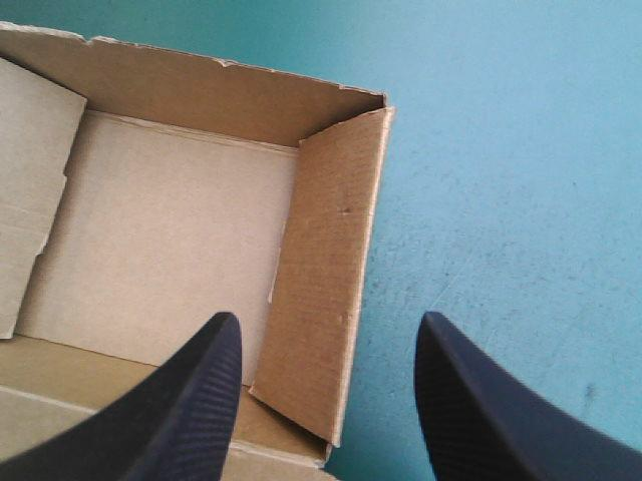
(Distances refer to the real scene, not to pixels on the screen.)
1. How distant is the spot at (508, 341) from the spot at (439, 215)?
~9.9 centimeters
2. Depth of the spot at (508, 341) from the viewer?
~34.5 centimeters
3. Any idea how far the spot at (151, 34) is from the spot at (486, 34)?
~26.9 centimeters
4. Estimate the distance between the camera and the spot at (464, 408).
~8.6 centimeters
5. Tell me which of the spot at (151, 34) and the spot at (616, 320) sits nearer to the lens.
The spot at (616, 320)
